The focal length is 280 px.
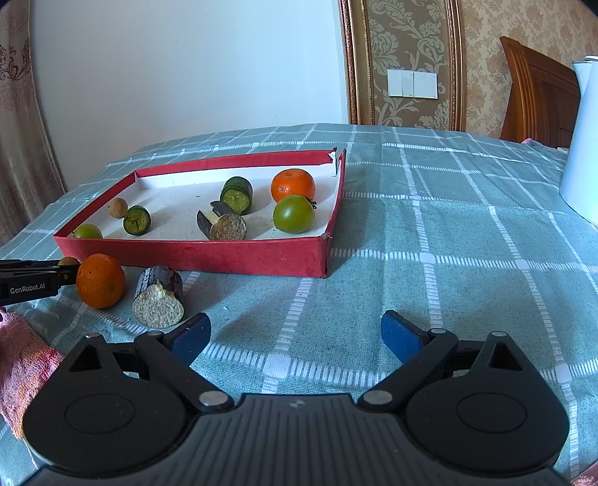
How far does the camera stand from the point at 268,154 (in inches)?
13.12

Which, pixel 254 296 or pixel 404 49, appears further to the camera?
pixel 404 49

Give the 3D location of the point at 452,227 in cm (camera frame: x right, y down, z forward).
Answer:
(14.2, -2.0, 22.8)

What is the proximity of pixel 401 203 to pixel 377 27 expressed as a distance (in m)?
0.696

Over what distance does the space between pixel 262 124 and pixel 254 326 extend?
0.832 meters

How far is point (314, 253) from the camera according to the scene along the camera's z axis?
0.178 metres

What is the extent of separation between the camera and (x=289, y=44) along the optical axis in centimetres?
69.9

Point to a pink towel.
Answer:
(19, 370)

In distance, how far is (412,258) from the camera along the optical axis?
20.1 centimetres

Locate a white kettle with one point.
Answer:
[581,142]

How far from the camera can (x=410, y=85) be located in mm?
702

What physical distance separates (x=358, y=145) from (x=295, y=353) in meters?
0.394

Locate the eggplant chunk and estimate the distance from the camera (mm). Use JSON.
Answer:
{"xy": [159, 299], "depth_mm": 153}

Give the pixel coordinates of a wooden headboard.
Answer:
(538, 101)

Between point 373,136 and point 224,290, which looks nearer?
point 224,290

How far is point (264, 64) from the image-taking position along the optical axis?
736 mm

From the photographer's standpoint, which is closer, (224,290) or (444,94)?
(224,290)

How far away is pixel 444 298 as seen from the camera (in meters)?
0.164

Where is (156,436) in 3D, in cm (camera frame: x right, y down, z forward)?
(-2.7, 3.6, 4.0)

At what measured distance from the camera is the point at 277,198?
270 millimetres
